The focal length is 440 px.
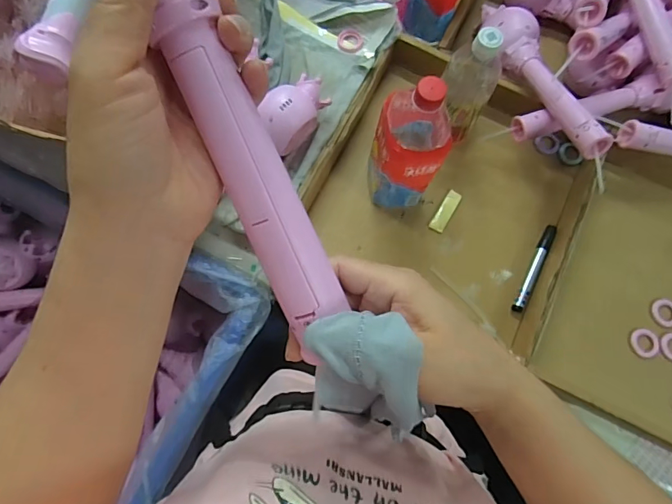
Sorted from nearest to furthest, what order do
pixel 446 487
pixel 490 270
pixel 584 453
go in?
1. pixel 584 453
2. pixel 446 487
3. pixel 490 270

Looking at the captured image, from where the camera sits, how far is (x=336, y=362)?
0.709ft

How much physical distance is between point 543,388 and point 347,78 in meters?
0.51

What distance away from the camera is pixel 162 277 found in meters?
0.22

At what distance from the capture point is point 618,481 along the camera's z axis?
10.05 inches

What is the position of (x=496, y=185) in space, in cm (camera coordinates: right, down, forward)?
(23.6, -9.8, 65.1)

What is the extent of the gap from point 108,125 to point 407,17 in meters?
0.64

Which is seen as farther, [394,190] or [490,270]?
[490,270]

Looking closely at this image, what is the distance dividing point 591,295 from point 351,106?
1.395 feet

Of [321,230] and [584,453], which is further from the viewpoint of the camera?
[321,230]

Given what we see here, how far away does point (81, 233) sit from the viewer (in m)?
0.19

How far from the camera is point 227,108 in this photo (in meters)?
0.20

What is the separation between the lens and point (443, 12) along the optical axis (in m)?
0.65

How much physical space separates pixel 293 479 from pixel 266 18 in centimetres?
59.5

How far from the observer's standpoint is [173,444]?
1.746ft

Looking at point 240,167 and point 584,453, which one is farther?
point 584,453

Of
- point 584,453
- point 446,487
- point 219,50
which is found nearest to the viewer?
point 219,50

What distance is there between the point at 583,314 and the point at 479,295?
0.14 meters

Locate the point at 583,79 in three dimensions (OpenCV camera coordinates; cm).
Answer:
(35.9, -24.9, 63.8)

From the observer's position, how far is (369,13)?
25.51 inches

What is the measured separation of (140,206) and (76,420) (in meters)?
0.11

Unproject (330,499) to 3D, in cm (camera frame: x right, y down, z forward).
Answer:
(-0.3, 14.9, 26.6)

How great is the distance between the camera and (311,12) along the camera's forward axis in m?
0.68
